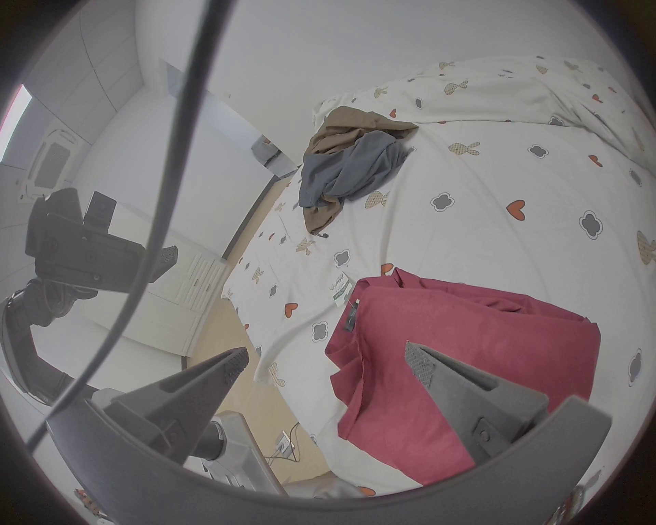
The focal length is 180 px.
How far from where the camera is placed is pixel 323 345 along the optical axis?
13.30 inches

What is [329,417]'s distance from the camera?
0.252 metres

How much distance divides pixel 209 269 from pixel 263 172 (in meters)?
1.914

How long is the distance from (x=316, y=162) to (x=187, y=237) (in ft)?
9.075

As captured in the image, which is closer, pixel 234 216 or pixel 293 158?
pixel 293 158

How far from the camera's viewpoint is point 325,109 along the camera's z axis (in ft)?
2.934

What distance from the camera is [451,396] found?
0.163ft

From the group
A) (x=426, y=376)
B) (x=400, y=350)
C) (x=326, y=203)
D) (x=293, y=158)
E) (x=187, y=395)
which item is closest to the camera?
(x=187, y=395)

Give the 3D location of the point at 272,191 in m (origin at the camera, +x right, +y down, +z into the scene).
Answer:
(-0.927, -1.208, 2.829)

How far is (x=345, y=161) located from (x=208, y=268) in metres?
2.531

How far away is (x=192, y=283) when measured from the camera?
2.107 meters

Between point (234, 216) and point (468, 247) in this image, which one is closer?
point (468, 247)

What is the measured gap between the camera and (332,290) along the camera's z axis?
38.6 centimetres

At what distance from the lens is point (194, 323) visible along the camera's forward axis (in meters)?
2.160

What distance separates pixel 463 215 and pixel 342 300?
0.274 m

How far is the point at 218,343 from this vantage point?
166.6 centimetres

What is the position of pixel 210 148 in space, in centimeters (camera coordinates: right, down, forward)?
(-190.0, -186.4, 226.7)

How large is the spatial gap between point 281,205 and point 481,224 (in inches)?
33.97

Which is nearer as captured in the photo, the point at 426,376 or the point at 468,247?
the point at 426,376

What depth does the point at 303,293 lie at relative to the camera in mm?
452

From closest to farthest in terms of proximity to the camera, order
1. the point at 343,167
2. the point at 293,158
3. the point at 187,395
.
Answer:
the point at 187,395 < the point at 343,167 < the point at 293,158

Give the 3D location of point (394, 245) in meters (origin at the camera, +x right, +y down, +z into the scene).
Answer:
(0.133, -0.035, 0.341)

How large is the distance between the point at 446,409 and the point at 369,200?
0.460 m
